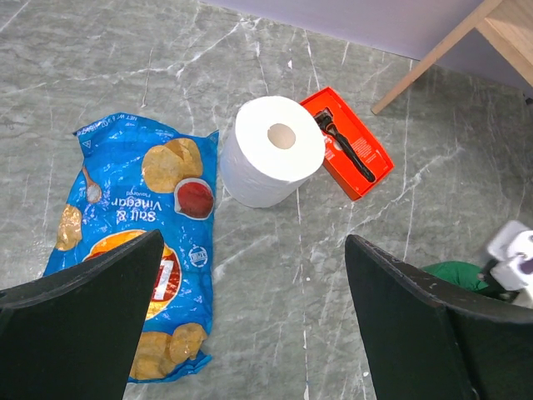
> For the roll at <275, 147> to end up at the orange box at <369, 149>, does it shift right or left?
right
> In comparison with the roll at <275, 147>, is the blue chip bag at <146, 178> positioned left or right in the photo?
left
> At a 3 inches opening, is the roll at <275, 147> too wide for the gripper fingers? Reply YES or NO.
YES.
